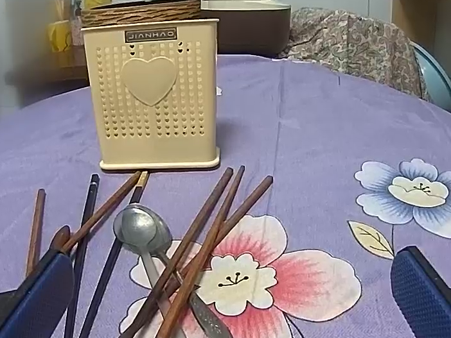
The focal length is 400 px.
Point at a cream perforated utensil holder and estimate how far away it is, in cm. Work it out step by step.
Pixel: (153, 73)
Opposite edges: (150, 23), (154, 169)
Size in the image = √((154 - 150)² + (169 - 23)²) = 146 px
Physical size ≈ 15.5 cm
Depth = focal length × physical size / size in the image = 400 × 15.5 / 146 = 42.5 cm
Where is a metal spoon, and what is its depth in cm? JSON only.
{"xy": [135, 227], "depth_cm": 30.5}
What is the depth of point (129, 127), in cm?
41.0
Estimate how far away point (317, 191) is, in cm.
38.1
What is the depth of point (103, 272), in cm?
27.7
